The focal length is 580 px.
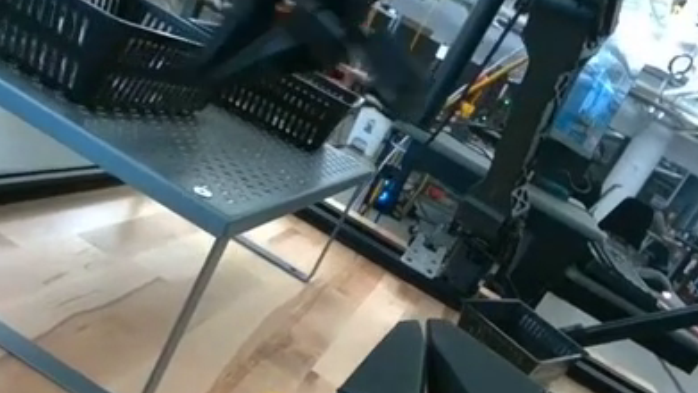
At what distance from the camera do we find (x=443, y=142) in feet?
3.836

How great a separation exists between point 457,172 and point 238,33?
32.85 inches

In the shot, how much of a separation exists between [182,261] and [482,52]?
0.919m

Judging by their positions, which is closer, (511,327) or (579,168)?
(511,327)

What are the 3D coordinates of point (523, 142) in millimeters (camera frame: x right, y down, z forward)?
(206, -63, 677)

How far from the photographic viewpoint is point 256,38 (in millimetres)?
355

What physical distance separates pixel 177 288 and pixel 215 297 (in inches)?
1.29

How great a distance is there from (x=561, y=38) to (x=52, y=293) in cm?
52.9

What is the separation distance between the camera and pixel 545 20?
2.017 ft

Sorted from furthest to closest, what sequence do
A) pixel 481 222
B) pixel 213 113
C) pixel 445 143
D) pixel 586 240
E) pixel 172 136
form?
pixel 445 143, pixel 586 240, pixel 481 222, pixel 213 113, pixel 172 136

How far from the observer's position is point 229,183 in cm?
32.8

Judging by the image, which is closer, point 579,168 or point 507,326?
point 507,326

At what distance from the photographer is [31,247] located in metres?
0.429

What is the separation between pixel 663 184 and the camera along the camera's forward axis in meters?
3.518

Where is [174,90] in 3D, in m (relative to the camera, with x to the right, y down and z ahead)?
(-0.111, -0.067, 0.380)

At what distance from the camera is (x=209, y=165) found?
34.1cm

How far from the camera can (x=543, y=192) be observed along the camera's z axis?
129.7 centimetres

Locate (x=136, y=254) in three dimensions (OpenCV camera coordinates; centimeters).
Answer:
(-17.9, 5.0, 49.4)

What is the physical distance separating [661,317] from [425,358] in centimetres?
71.6

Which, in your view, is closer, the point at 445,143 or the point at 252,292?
the point at 252,292

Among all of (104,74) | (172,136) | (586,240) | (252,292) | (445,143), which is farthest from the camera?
(445,143)

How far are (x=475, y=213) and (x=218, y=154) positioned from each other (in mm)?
438

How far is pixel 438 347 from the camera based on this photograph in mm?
90
